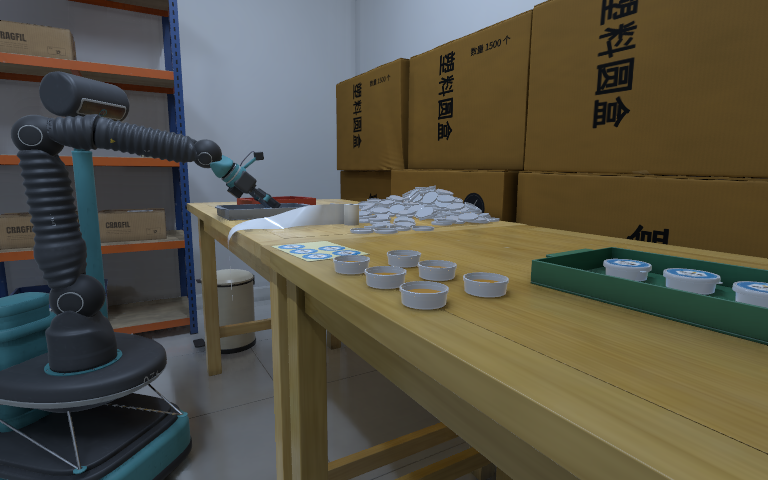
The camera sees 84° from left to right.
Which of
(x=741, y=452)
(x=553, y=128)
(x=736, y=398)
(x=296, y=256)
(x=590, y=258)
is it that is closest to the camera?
(x=741, y=452)

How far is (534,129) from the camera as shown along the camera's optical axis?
3.819 ft

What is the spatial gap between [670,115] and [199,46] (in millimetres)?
2564

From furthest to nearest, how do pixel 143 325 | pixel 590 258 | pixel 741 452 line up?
1. pixel 143 325
2. pixel 590 258
3. pixel 741 452

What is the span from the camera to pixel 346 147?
2.161 metres

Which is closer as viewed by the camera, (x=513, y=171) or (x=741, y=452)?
(x=741, y=452)

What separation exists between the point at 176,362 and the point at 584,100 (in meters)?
1.968

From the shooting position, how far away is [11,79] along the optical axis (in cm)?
216.2

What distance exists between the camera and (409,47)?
2.505m

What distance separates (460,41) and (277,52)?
5.761 ft

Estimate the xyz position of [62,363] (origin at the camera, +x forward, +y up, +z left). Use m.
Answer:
(1.094, -0.315, 0.819)

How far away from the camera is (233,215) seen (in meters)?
1.178

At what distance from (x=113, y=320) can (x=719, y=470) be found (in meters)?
2.628

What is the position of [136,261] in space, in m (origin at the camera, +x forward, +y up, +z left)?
(2.562, -0.128, 1.477)

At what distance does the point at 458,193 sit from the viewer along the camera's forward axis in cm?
139.1

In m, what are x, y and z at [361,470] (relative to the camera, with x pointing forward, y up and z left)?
(1.037, -0.557, 0.054)

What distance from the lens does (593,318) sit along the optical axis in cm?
40.3

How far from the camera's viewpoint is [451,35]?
218.3 centimetres

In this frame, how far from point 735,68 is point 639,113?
0.175 metres

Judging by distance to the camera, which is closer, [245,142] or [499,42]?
[499,42]

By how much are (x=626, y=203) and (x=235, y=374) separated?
165.9 centimetres

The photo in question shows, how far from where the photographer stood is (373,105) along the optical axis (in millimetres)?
1896

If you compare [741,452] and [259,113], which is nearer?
[741,452]
